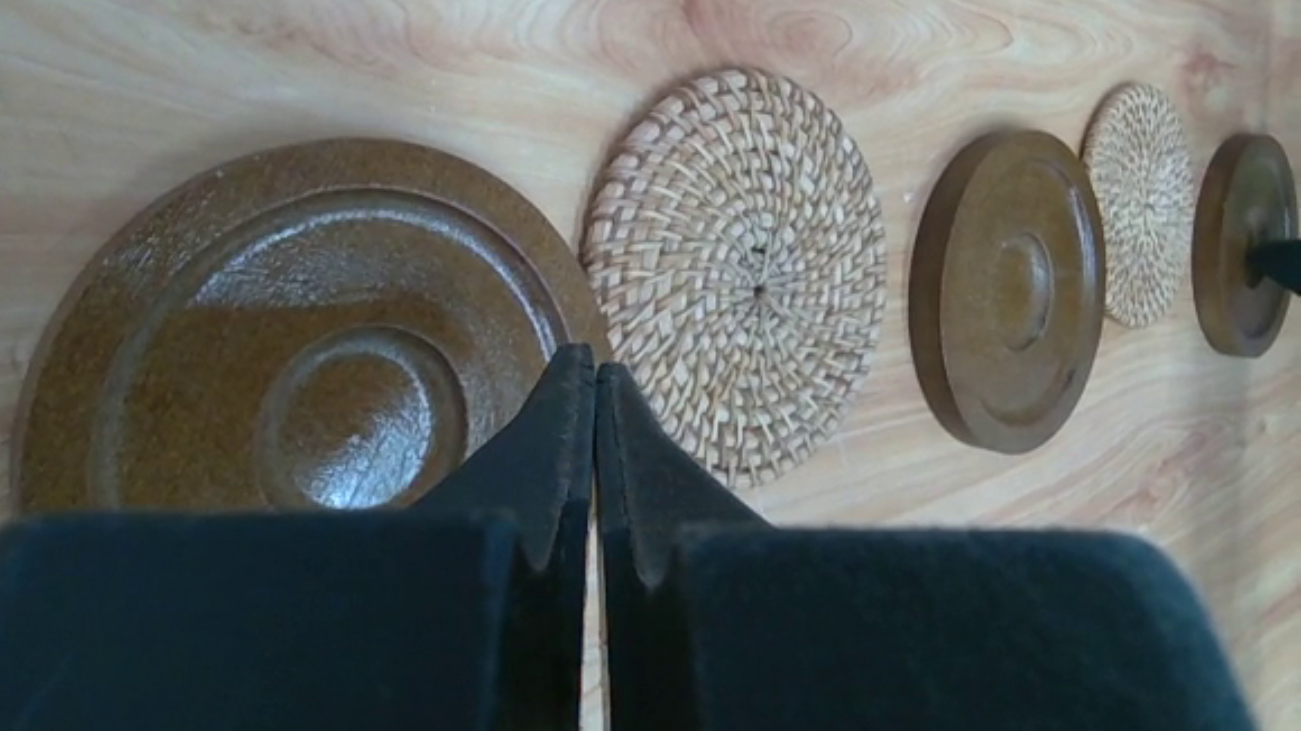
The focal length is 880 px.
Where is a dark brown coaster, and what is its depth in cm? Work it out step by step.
Position in the image: (1248, 187)
Edge pixels: (1234, 355), (1253, 136)
Size in pixels = √((1253 − 1234)² + (355 − 136)²) = 220 px
True size ≈ 10.8 cm
Distance = focal length × true size ÷ size in pixels = 880 × 10.8 ÷ 220 = 43.2 cm
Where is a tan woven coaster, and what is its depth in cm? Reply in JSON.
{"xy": [734, 263], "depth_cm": 21.8}
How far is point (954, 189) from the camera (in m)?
0.27
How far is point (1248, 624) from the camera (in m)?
0.47
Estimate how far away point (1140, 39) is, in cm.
36.0
